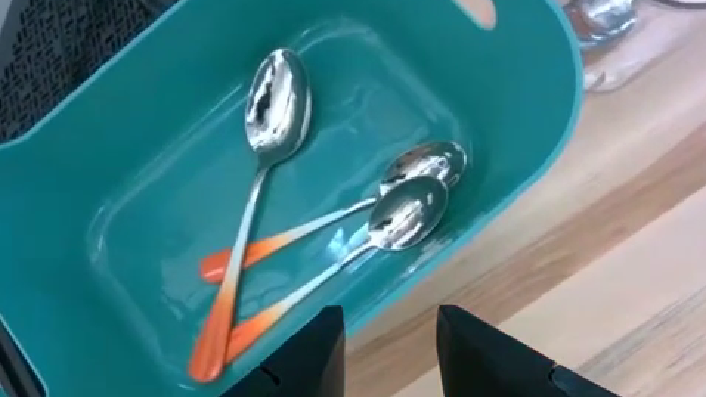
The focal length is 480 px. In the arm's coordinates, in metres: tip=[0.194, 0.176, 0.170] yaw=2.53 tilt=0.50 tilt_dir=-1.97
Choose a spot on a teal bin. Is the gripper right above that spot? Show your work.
Teal bin: pixel (55, 228)
Where the gripper would land: (400, 320)
Offset right in the image ≈ -0.202 m
Offset up in the image ≈ 0.055 m
Image right, in the arm's axes = (cos(yaw), sin(yaw)) = (cos(2.53), sin(2.53)) = (-0.819, 0.574)
Image up, in the arm's axes = (-sin(yaw), cos(yaw)) = (-0.574, -0.819)
Move = offset right * image right + offset up * image up = -0.202 * (-0.819, 0.574) + 0.055 * (-0.574, -0.819) = (0.134, -0.161) m
Goal = tip + move = (0.194, 0.176) + (0.134, -0.161) = (0.328, 0.015) m
Length of the move = sqrt(0.134^2 + (-0.161)^2) = 0.209 m
Lined up (within 0.02 m)? 0.209 >= 0.02, so no
